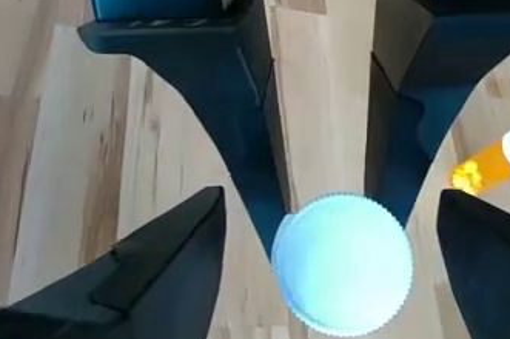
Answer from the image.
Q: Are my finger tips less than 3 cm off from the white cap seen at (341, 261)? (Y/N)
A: Y.
